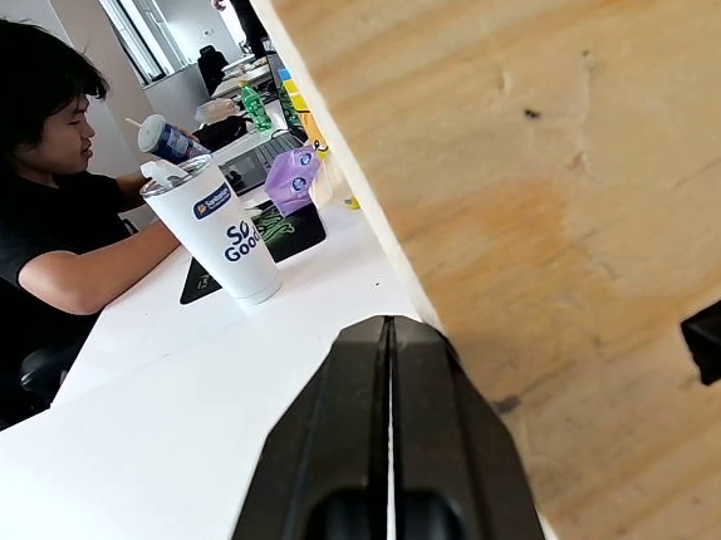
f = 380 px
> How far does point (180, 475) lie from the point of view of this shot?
About 31.8 centimetres.
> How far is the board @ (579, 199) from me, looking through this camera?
About 8.4 centimetres.
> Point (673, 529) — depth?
About 8.3 centimetres.
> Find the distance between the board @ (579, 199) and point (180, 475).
About 36.1 centimetres.
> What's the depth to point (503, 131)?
About 8.4 centimetres.
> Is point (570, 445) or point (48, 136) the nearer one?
Point (570, 445).
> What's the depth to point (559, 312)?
About 8.4 centimetres.
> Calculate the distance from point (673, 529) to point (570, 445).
About 3.6 centimetres.
